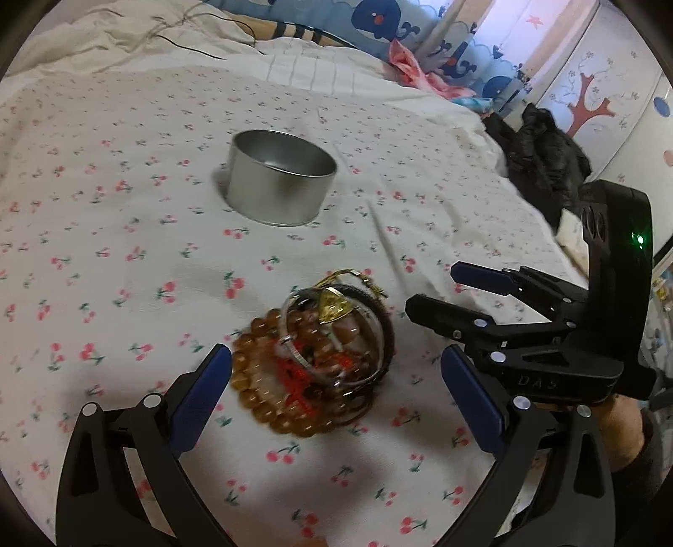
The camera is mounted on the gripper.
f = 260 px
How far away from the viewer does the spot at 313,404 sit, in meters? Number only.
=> 0.130
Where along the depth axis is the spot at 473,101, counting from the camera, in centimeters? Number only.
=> 81.5
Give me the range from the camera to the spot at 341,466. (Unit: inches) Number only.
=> 4.5
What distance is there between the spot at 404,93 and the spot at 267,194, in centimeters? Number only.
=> 70.7
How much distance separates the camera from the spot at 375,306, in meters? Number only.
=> 0.180
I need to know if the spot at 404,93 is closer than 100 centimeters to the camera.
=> Yes
